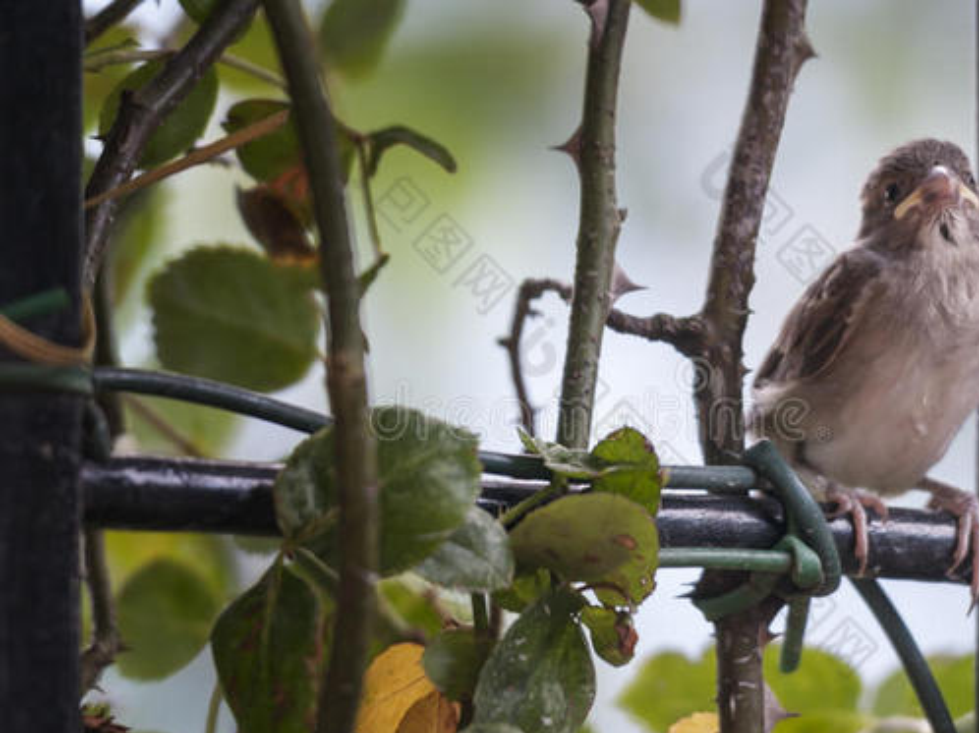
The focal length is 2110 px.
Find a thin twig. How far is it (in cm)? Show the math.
Position in the image: (193, 158)
Endpoints: (85, 207), (286, 116)
Apparent size = √((286 - 85)² + (207 - 116)²) = 221 px
Physical size ≈ 5.6 cm
Depth = focal length × physical size / apparent size = 2110 × 5.6 / 221 = 53.5 cm
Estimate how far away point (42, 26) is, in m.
0.46
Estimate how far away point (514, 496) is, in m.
0.51
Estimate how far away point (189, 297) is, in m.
0.65
